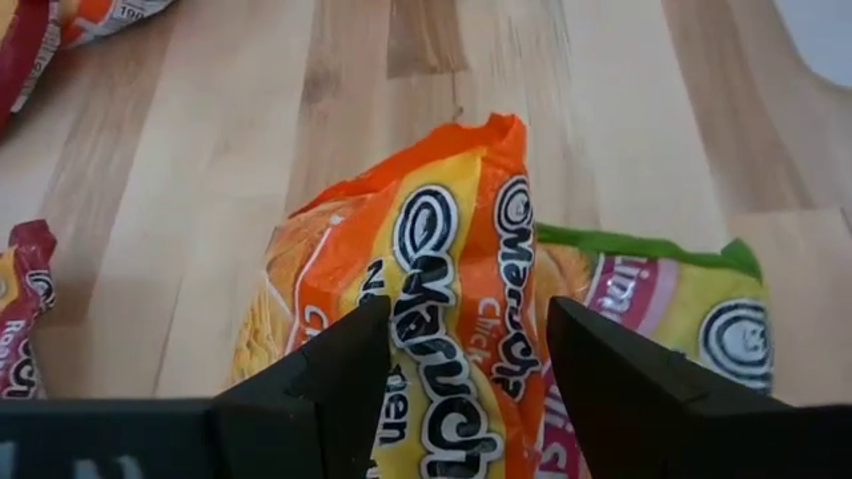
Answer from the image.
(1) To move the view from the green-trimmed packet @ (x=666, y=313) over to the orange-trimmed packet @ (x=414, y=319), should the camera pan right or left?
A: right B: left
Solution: B
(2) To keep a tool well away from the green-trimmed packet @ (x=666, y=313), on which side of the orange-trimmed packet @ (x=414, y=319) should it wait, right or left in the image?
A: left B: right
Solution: A
